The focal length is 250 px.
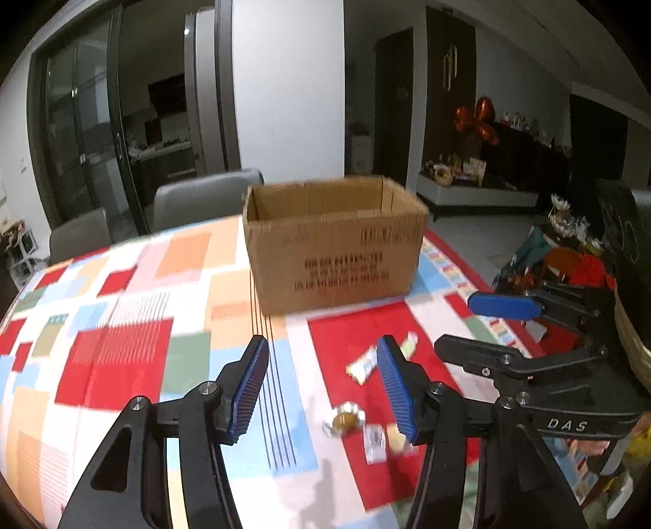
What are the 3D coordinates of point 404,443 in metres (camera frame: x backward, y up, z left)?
(-0.204, -0.170, -0.084)

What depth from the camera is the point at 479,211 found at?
2.38 meters

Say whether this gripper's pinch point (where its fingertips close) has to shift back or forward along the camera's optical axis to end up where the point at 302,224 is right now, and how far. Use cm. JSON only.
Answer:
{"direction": "forward", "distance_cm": 14.1}

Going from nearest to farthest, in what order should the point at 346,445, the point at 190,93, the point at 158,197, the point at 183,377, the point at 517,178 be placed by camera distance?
1. the point at 346,445
2. the point at 183,377
3. the point at 158,197
4. the point at 190,93
5. the point at 517,178

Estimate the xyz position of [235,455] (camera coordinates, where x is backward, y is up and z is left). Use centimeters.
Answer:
(-20.1, -18.8, 9.1)

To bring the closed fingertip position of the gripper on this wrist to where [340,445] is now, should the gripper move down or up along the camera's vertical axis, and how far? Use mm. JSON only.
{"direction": "down", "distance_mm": 139}

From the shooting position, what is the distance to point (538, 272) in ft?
1.51

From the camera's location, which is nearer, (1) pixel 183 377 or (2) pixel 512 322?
(1) pixel 183 377

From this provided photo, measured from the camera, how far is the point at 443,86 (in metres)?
1.68

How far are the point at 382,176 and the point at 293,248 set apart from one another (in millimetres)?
3287

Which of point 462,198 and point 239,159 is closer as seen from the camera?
point 239,159

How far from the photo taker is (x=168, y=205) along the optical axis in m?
0.64

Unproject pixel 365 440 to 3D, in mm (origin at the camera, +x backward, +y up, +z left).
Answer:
(-212, -166, -43)

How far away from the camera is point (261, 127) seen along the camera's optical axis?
1125 mm

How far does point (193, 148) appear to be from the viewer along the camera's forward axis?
1.29 meters

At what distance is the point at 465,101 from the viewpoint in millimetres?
1782

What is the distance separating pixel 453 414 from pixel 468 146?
2.92m

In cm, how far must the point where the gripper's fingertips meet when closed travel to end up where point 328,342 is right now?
20.1

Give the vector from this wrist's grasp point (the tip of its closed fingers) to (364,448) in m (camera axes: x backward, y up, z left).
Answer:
(-0.075, -0.137, -0.042)

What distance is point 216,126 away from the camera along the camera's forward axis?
113.5 cm

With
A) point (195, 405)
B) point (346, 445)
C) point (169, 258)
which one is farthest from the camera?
point (169, 258)

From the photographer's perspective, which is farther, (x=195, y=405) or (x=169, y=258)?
(x=169, y=258)

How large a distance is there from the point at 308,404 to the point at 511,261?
0.61 metres

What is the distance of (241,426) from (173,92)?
3889 millimetres

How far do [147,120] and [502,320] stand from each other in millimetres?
4206

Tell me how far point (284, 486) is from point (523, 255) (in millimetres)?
660

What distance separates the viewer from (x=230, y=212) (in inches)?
26.91
